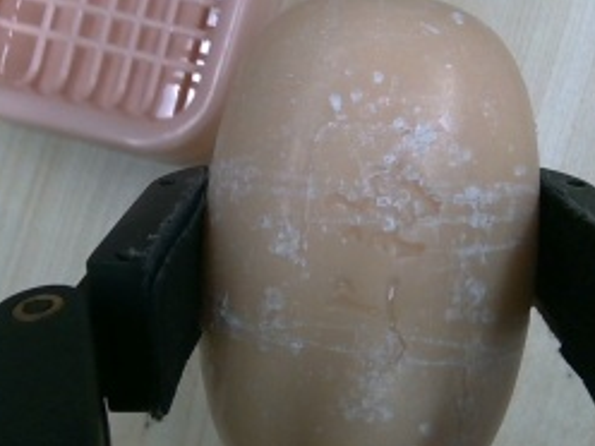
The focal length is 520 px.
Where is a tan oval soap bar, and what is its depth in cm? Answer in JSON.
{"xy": [373, 176], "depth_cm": 7.4}
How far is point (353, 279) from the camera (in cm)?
7.5
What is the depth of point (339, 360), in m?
0.07
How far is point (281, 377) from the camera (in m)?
0.08
